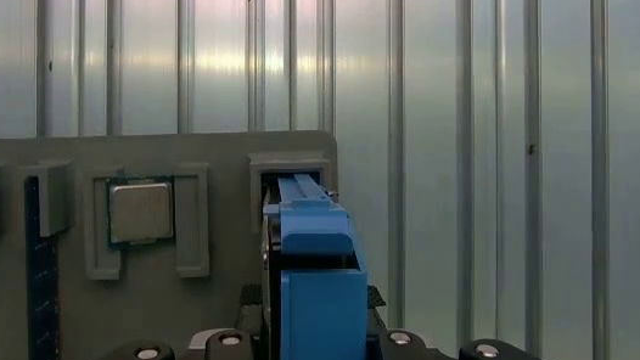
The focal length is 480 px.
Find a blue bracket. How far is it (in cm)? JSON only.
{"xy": [323, 299], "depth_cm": 11.5}
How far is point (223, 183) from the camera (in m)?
0.264
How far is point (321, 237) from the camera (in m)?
0.117
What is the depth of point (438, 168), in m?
0.277
